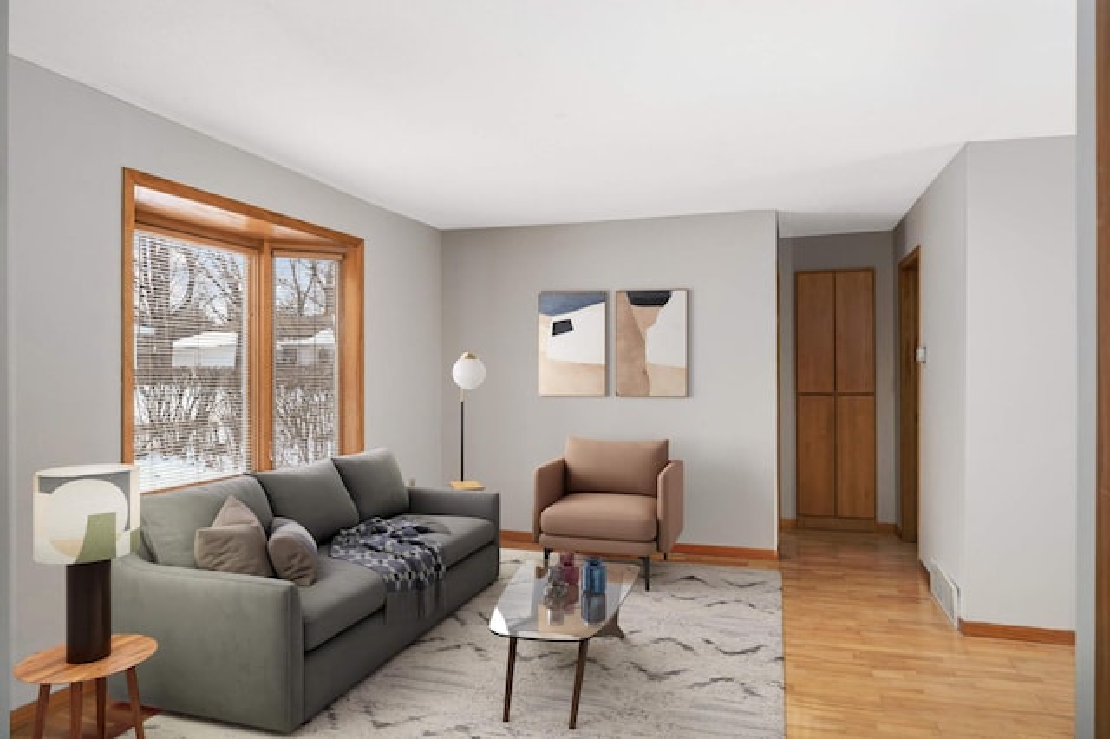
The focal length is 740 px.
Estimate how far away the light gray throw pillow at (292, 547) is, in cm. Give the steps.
Edges: (293, 520), (293, 583)
Real size ≈ 26.4 cm
Apparent size = 583 - 520 = 63 px
Distance from the camera = focal length * real size / apparent size = 740 * 26.4 / 63 = 310.1 cm
